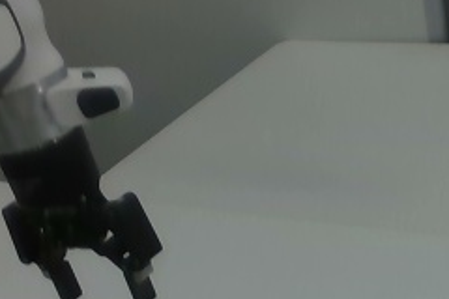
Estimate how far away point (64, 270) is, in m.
1.04
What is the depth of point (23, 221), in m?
1.01
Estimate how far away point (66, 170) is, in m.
0.94
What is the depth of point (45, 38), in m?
0.92
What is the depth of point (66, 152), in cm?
93.5
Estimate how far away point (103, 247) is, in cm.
97.0
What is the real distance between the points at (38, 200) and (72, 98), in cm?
9.2
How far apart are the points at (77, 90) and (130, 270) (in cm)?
15.8
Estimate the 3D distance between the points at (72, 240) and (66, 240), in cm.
0.7
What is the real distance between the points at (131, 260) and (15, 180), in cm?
11.6
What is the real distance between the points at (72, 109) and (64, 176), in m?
0.06
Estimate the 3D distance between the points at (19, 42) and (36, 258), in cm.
24.5
